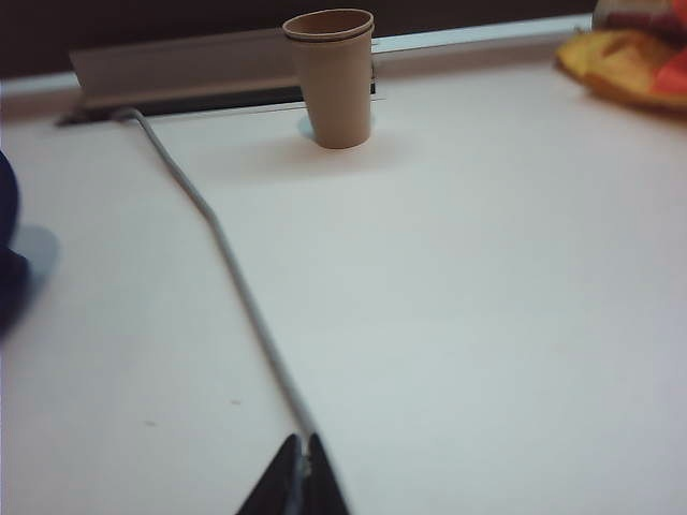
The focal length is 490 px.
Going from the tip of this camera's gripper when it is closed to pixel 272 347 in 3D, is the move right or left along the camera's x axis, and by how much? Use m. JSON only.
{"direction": "left", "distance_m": 0.033}

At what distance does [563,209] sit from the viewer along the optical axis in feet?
1.08

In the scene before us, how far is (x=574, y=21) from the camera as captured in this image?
0.60 metres

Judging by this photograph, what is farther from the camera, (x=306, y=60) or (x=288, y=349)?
(x=306, y=60)

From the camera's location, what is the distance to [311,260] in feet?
1.05

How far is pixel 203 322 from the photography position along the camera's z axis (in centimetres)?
28.8

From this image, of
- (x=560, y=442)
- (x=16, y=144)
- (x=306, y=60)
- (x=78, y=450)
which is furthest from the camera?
(x=16, y=144)

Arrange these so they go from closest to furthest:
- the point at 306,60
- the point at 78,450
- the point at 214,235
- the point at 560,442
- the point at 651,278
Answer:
the point at 560,442, the point at 78,450, the point at 651,278, the point at 214,235, the point at 306,60

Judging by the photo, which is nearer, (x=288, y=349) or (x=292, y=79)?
(x=288, y=349)

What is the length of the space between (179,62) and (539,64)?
42.4 centimetres

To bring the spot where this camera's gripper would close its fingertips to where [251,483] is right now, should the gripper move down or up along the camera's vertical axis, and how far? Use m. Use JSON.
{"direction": "down", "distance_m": 0.059}

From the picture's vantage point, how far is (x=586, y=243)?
0.30 meters

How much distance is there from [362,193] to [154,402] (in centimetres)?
20.9

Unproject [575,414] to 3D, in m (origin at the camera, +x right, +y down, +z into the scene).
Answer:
(0.097, 0.068, 0.210)

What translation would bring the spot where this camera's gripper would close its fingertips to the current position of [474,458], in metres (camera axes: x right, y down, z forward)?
(0.060, 0.046, 0.106)

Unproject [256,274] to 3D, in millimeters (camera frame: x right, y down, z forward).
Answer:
(-61, 12, 316)

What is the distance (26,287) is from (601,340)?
14.15 inches

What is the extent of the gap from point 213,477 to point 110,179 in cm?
33.1

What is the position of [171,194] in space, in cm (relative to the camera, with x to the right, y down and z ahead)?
(-15.1, -5.2, 41.4)

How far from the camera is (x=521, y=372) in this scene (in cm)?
23.2

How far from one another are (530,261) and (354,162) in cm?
18.4

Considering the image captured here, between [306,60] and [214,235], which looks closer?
[214,235]

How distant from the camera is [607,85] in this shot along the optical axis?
44.7 cm

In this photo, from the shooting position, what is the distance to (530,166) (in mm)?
378

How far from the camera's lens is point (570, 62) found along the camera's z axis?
49.3 cm

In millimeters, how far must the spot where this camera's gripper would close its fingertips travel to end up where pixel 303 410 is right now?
141

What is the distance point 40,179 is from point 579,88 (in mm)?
530
